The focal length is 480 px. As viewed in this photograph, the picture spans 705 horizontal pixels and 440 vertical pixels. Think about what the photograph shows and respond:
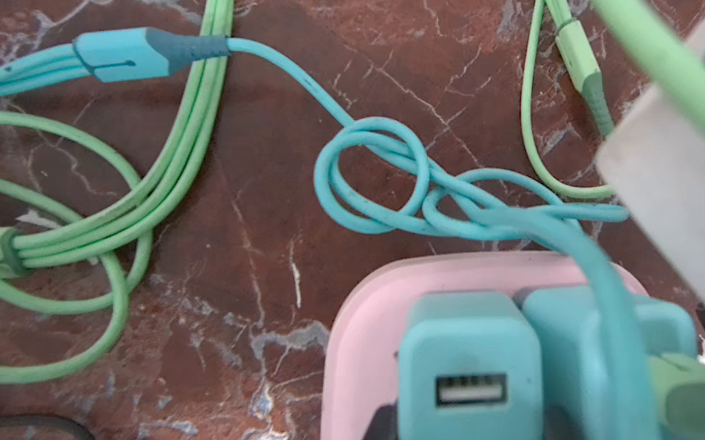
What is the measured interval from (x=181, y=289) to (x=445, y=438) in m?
0.12

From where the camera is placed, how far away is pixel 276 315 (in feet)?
0.57

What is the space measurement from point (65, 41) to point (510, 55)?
15.2 centimetres

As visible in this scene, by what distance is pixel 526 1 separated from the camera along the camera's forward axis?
17.2cm

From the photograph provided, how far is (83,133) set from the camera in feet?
0.58

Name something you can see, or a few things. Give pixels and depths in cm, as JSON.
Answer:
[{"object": "teal plug", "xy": [468, 381], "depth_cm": 8.6}]

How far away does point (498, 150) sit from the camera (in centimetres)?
16.9

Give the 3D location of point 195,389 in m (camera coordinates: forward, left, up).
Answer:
(0.173, 0.045, -0.048)

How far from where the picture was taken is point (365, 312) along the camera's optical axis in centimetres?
13.4

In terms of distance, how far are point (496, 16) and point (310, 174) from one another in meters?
0.09

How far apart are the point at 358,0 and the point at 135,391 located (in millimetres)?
140

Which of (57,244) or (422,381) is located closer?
(422,381)

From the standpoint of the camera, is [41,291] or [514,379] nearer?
[514,379]

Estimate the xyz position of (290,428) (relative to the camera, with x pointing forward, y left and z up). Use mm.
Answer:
(170, 17, -61)

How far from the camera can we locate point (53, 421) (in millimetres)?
172

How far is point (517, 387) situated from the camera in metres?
0.08

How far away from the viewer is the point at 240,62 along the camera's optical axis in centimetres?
18.0

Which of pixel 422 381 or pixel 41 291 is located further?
pixel 41 291
